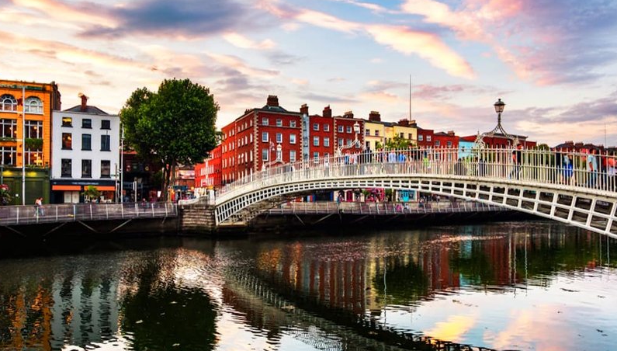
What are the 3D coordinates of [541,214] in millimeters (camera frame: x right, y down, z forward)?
(8134, 1369, 17432)

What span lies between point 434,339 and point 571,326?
5.14 metres

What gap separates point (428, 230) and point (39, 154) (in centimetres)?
4088

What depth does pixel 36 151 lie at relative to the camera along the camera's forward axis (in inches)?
1967

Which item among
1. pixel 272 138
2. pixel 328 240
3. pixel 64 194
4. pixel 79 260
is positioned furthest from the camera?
pixel 272 138

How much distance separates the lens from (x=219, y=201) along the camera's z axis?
43.5 metres

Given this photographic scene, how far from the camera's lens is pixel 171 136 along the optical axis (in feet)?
170

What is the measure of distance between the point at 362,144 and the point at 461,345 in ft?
196

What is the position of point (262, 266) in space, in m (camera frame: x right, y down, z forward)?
(-2.75, 5.48, 29.97)

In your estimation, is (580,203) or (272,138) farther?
(272,138)

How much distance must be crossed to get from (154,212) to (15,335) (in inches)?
1048

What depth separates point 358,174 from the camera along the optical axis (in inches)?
1207

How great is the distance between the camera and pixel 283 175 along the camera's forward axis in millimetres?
37338

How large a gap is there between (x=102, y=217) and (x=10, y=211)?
20.9ft

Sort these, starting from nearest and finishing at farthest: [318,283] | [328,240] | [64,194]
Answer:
[318,283] < [328,240] < [64,194]

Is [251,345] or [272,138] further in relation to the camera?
[272,138]

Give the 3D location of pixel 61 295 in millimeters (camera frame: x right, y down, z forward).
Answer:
(-10784, 5239, 21746)

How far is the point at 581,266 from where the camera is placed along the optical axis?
1161 inches

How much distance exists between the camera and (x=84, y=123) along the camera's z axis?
173 feet

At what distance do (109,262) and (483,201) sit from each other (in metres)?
21.9

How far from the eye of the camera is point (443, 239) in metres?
44.3

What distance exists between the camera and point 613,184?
15.9 m

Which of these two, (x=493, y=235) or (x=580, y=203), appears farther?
(x=493, y=235)
